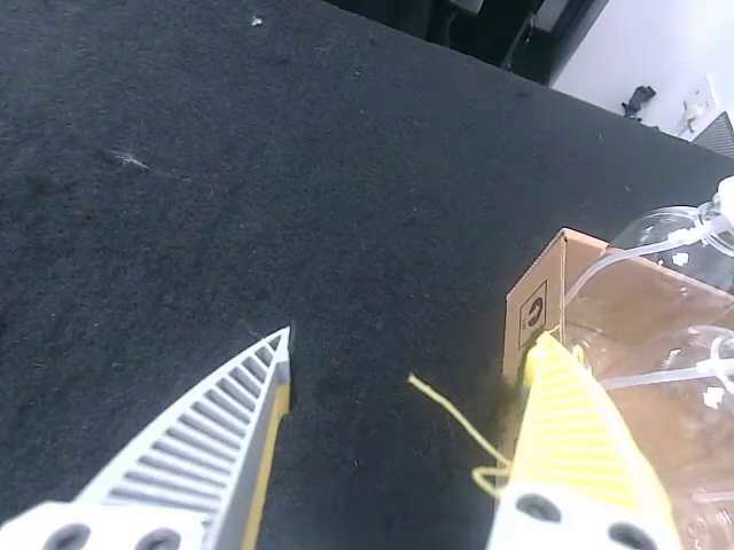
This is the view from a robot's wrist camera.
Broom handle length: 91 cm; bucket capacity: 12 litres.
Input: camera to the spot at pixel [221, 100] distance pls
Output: Looks like 0.280 metres.
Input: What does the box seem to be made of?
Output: Brown cardboard
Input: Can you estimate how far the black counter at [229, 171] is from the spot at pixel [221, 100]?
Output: Roughly 0.051 metres.
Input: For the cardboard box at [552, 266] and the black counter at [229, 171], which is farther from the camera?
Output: It's the black counter.
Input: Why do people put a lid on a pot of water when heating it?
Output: A lid traps heat and steam, so the water boils faster.
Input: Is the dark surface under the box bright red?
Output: No, the surface under the box is black.
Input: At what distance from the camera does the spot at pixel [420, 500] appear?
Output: The depth is 0.187 metres.
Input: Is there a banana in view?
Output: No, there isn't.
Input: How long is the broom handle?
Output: 91 cm
